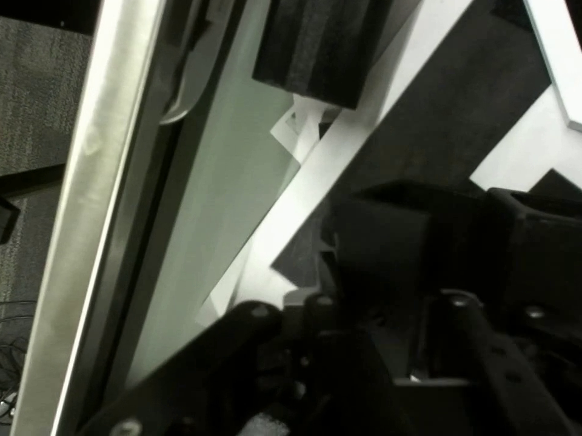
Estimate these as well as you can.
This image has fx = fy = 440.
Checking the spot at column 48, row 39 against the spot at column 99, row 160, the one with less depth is the spot at column 99, row 160.
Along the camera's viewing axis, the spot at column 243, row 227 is 20.3 centimeters out.
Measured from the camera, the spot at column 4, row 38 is 95.3 centimeters away.
